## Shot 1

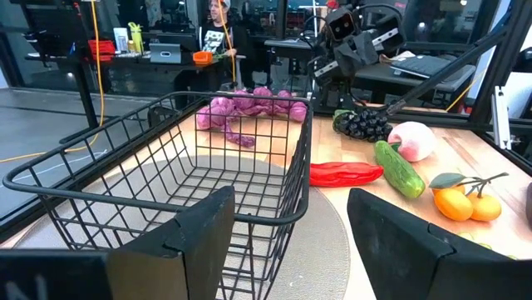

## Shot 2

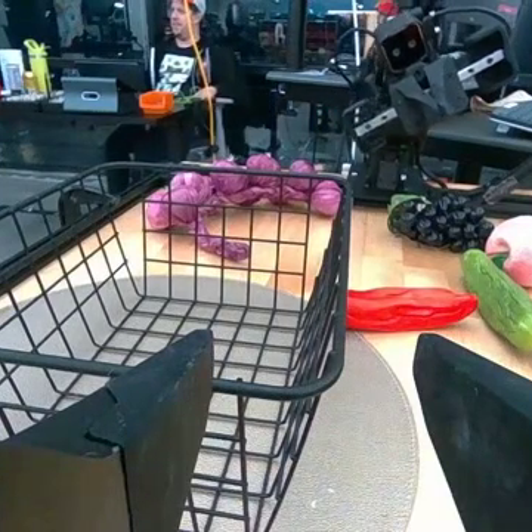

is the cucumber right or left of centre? right
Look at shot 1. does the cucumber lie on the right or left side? right
